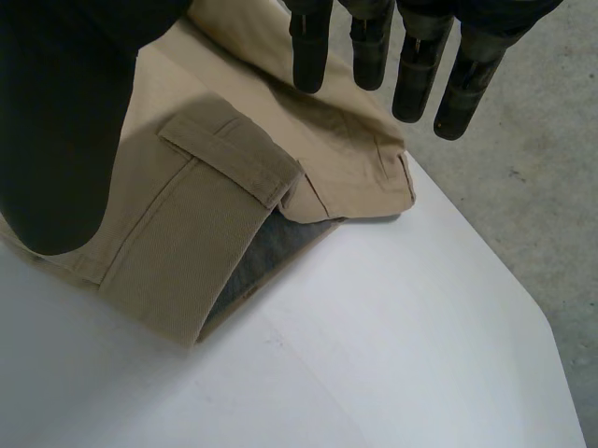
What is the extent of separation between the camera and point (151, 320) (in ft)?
0.486

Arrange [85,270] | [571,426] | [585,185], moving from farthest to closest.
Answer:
[585,185] > [571,426] > [85,270]

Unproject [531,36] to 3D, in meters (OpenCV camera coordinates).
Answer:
(0.346, -0.271, 0.536)

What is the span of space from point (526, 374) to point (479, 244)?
0.250 metres

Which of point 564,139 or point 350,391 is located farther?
point 564,139

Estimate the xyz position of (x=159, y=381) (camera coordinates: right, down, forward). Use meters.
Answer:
(-0.053, 0.063, 0.143)

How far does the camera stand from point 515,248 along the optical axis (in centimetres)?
63.2

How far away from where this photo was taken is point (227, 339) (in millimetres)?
173

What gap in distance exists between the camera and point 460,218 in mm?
621

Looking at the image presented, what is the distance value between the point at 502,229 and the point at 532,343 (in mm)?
220

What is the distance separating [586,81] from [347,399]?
0.588 metres

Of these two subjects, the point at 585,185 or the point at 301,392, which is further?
the point at 585,185

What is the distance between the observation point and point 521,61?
0.549 meters

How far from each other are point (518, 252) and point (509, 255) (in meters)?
0.014

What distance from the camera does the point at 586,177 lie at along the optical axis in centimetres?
55.9

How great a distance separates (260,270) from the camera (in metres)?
0.211

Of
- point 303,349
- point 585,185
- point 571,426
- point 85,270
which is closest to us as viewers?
point 85,270

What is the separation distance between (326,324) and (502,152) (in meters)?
0.522

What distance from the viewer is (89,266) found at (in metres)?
0.143

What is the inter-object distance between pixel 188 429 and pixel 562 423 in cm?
43.3

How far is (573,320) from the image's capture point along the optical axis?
0.626 metres

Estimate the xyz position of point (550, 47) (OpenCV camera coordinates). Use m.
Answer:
(0.371, -0.253, 0.530)

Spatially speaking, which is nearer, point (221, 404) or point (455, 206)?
point (221, 404)
